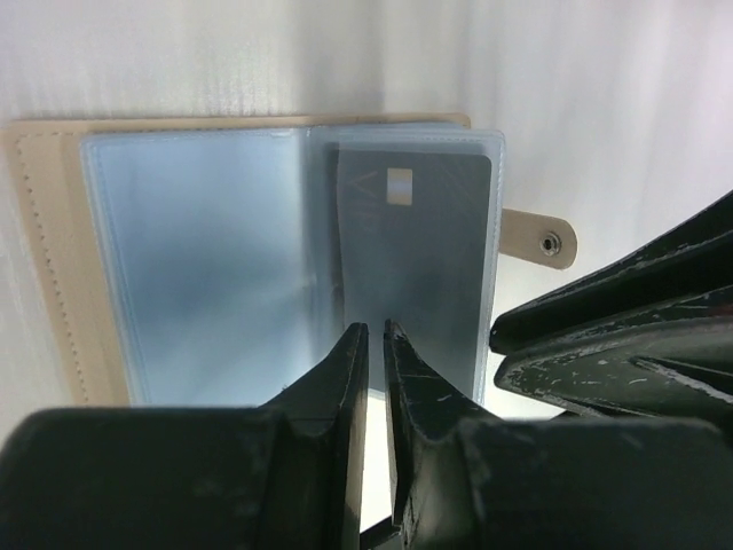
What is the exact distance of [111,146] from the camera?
0.116 m

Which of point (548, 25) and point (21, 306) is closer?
point (21, 306)

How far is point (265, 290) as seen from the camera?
0.150 m

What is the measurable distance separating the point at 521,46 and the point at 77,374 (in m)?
0.215

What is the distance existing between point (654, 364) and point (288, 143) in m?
0.121

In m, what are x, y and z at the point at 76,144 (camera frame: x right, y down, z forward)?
(-0.076, -0.033, 0.113)

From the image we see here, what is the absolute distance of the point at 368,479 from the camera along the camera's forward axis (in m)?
0.216

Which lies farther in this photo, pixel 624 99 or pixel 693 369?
pixel 624 99

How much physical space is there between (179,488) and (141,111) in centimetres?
11.8

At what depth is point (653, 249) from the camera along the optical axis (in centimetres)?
12.4

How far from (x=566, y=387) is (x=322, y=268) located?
0.087 m

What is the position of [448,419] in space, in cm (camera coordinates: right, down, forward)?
(1.2, 2.3, 7.2)

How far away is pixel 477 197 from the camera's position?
0.413ft

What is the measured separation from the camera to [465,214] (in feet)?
0.423

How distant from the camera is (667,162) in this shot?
12.66 inches

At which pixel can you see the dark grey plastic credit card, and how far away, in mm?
(415, 258), 143 mm

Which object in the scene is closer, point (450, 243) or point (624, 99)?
point (450, 243)

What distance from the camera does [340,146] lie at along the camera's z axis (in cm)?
14.9
